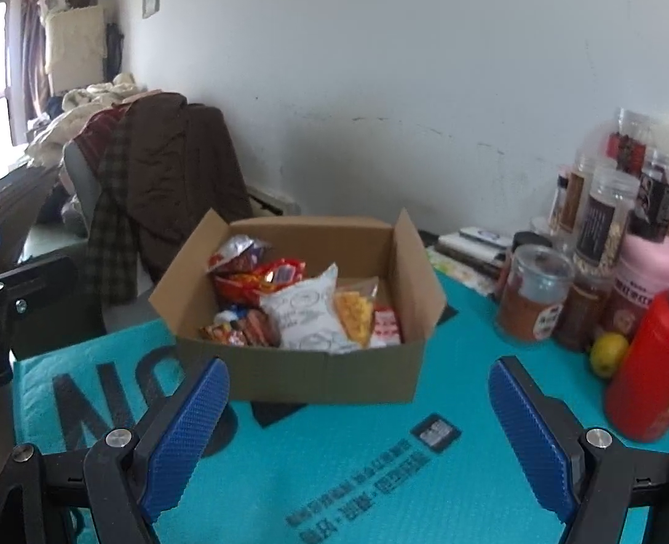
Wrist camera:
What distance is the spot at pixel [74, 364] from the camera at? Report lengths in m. 0.373 m
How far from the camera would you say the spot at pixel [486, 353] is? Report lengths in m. 0.433 m
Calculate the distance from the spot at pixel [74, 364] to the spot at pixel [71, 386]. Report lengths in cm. 3.4 cm
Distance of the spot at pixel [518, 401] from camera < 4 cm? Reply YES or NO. NO
